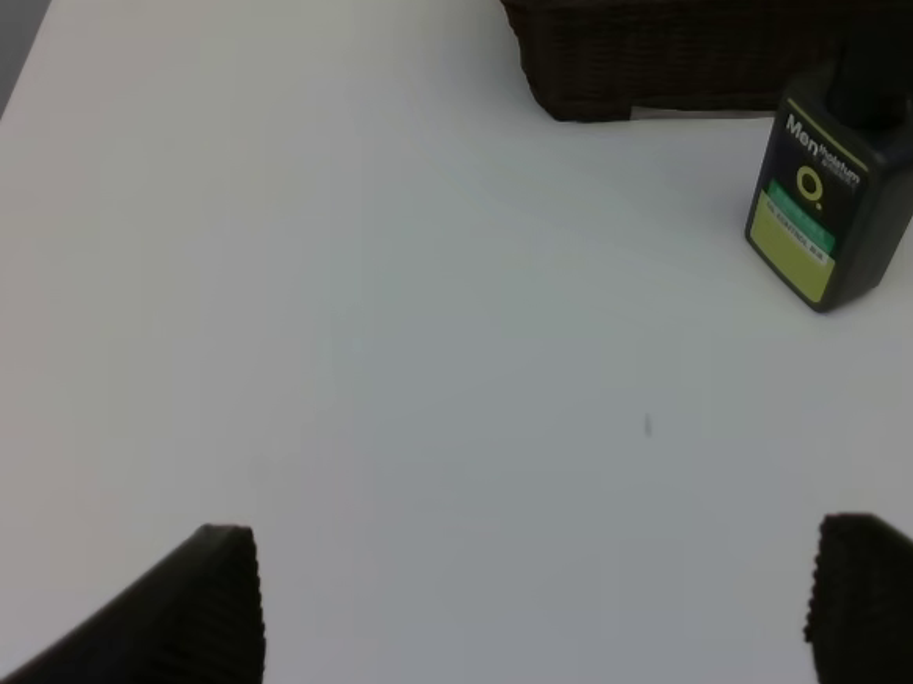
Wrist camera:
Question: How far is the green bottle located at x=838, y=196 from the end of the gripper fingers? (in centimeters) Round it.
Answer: 30cm.

